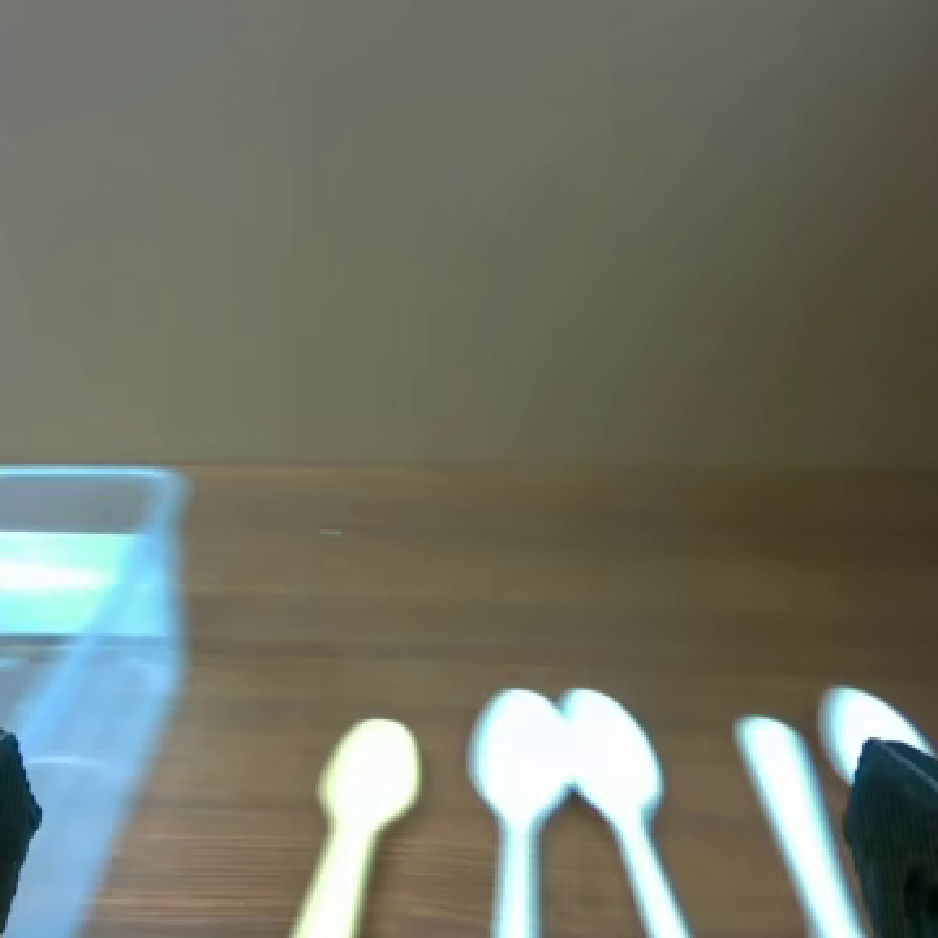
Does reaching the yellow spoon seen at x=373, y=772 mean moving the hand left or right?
left
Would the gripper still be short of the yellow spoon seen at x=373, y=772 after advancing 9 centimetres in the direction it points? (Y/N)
Y
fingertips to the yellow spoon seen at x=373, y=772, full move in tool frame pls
left: 2.8 centimetres, then down: 18.9 centimetres, then forward: 19.2 centimetres
